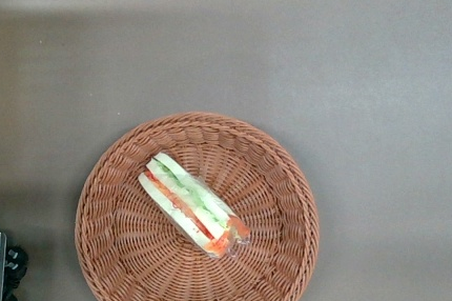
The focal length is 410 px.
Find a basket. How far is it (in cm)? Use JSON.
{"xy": [126, 280], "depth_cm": 53.6}
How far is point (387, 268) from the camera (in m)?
0.538
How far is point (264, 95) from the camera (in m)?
0.524
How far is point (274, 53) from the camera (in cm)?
51.8
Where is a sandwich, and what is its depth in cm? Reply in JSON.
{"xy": [193, 204], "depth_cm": 43.6}
